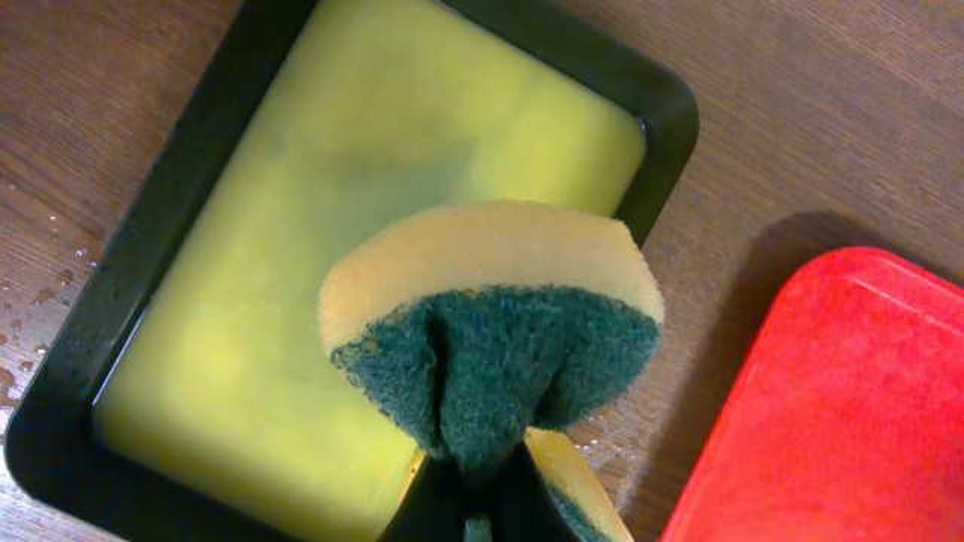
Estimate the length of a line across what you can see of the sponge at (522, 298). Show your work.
Real size ≈ 4.4 cm
Edges: (371, 399), (627, 229)
Size in pixels = √((627 − 371)² + (399 − 229)²) = 307 px
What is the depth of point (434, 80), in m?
0.233
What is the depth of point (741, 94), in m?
0.251
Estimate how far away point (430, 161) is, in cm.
23.4
